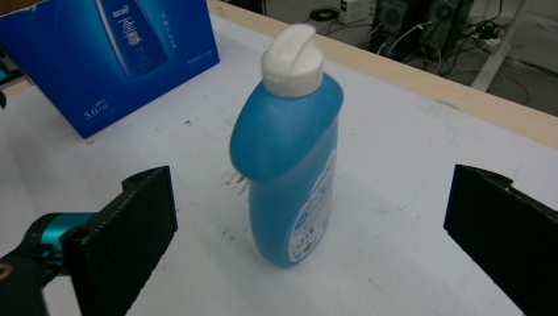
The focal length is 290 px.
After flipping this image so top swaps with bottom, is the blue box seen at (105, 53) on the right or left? left
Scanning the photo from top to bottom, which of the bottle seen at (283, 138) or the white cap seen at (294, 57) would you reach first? the white cap
